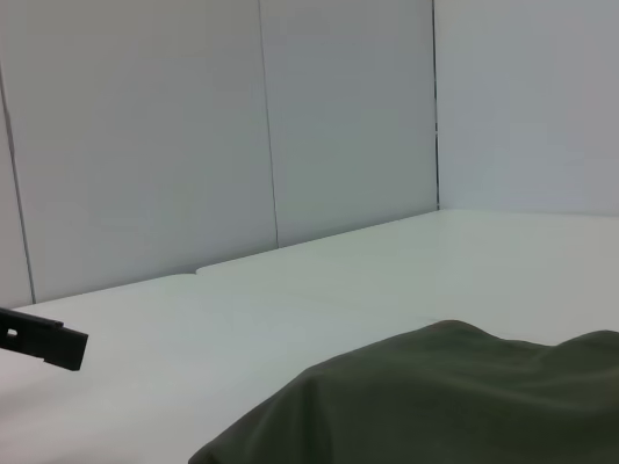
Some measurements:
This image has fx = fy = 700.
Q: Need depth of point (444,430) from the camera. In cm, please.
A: roughly 31.6 cm
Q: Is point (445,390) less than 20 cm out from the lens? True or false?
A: false
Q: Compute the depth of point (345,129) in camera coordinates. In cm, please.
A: roughly 116.6 cm
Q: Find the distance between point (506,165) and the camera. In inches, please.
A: roughly 48.0 in
